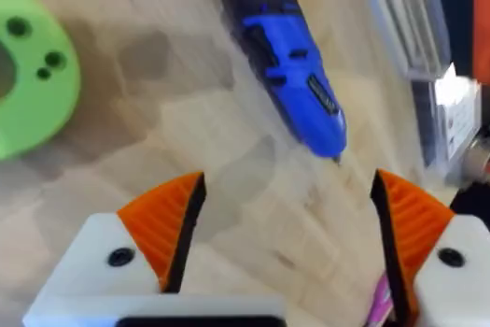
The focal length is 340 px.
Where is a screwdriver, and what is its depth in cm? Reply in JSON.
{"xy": [292, 79], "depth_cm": 25.4}
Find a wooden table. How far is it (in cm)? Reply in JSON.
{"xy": [213, 140], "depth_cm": 26.7}
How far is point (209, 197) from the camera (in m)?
0.279
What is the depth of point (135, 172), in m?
0.231
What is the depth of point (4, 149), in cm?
16.3
